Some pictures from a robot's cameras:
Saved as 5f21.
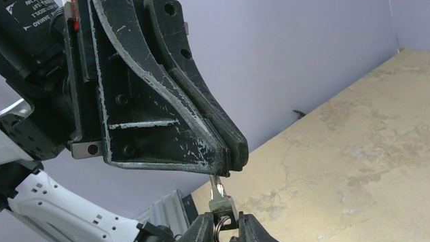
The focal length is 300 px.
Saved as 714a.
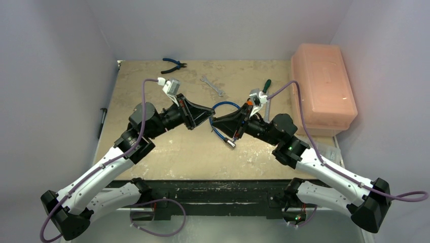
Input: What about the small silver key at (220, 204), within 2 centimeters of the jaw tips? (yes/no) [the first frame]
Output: Yes.
